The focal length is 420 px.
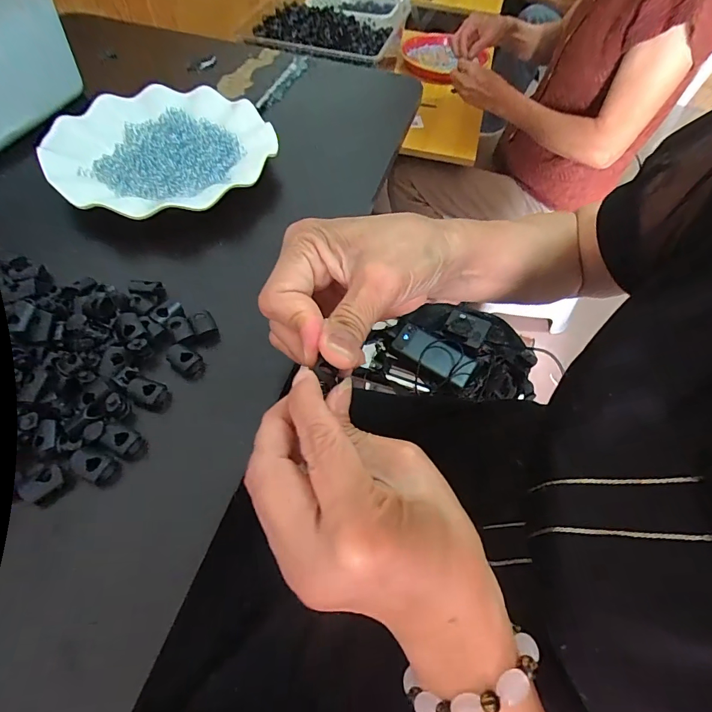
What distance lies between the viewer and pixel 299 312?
20.6 centimetres

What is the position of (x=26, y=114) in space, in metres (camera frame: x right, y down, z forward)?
(-0.344, -0.252, 0.442)

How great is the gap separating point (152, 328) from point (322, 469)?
17.9 cm

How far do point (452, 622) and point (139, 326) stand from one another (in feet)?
0.77

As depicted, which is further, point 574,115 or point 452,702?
point 574,115

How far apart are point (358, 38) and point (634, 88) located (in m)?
0.56

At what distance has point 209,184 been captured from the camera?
353 millimetres

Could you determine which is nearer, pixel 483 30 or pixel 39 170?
pixel 39 170

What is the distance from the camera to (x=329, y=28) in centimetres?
87.8

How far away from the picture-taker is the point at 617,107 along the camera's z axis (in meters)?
0.69

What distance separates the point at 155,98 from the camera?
403 mm

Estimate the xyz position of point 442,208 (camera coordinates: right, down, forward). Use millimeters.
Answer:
(189, -323, 927)

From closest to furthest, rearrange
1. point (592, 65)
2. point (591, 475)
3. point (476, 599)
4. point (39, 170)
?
1. point (476, 599)
2. point (591, 475)
3. point (39, 170)
4. point (592, 65)

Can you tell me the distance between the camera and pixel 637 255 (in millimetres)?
275

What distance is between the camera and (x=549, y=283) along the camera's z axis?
1.114ft

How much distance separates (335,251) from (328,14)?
926 millimetres

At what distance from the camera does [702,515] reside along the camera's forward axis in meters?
0.18

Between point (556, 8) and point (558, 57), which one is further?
point (556, 8)

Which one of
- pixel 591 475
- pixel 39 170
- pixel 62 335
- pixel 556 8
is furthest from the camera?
pixel 556 8

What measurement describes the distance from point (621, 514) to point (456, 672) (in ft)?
0.33

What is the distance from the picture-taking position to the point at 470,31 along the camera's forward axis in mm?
816

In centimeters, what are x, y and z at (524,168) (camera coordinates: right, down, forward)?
(35.4, -39.1, 88.4)

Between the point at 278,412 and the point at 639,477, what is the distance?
0.559 ft
